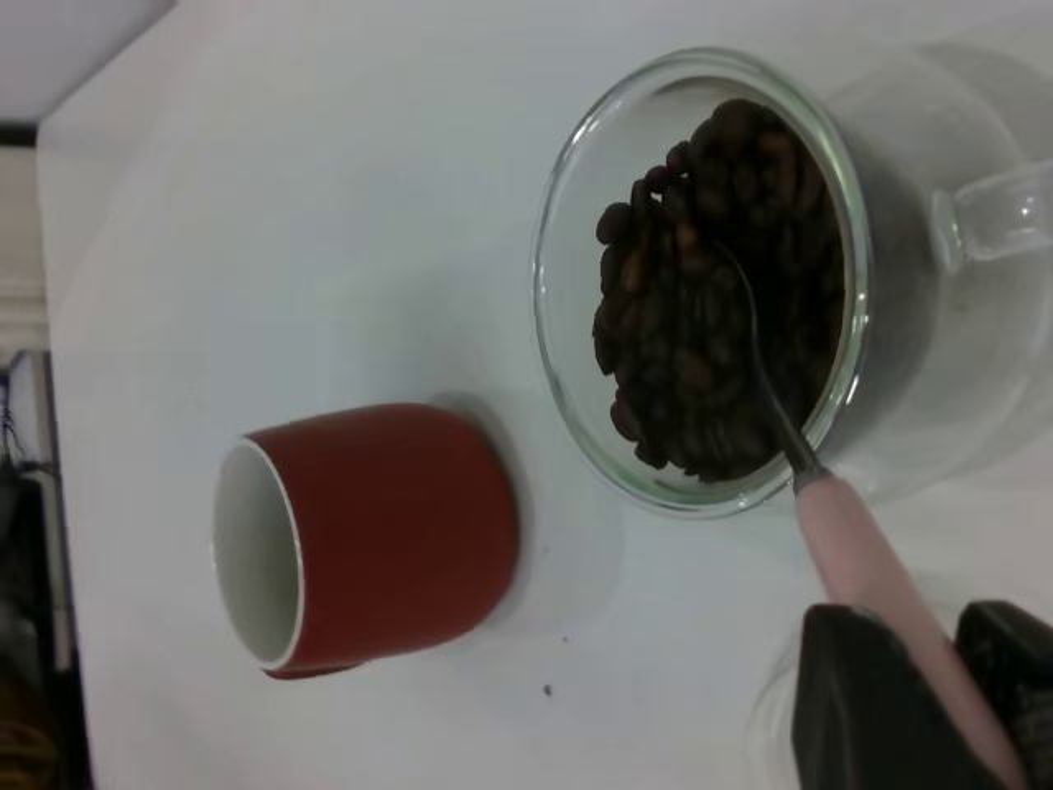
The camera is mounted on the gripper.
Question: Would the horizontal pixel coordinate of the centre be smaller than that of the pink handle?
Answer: Yes.

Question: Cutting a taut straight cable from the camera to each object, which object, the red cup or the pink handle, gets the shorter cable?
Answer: The pink handle.

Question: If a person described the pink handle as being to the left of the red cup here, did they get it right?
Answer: No.

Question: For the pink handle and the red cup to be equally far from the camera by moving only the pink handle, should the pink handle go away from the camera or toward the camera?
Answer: Away from the camera.

